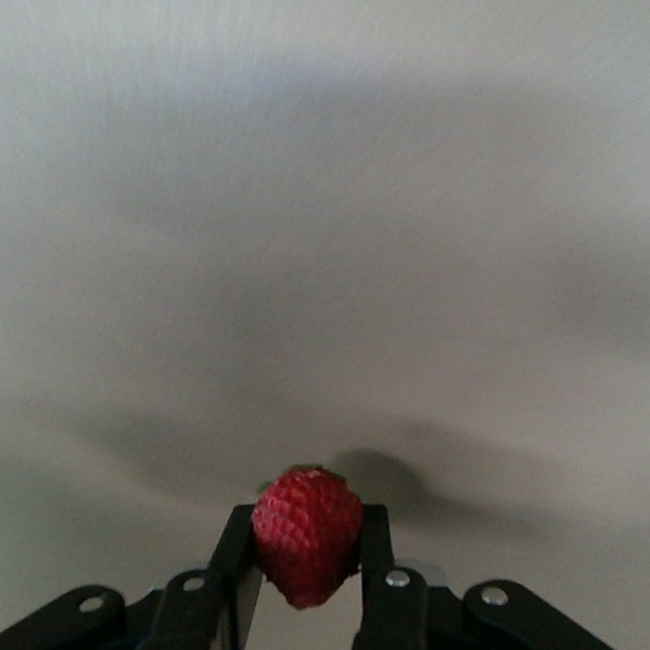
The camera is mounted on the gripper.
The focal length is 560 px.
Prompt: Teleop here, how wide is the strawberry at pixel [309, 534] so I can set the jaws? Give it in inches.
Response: 1.2

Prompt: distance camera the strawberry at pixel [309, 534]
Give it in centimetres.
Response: 13.8

